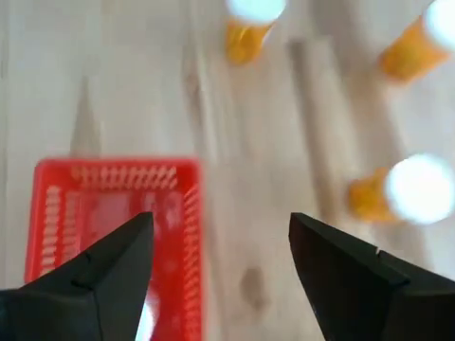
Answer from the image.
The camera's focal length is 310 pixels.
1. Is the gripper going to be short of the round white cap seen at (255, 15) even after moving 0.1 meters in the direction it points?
Yes.
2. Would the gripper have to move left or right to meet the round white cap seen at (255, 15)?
The round white cap seen at (255, 15)? right.
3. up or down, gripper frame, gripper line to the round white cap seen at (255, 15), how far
Approximately 0.084 meters up.
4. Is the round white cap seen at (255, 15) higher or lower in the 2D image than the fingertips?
In the 2D image, the round white cap seen at (255, 15) appears higher than the fingertips.
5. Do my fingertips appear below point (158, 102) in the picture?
Yes.
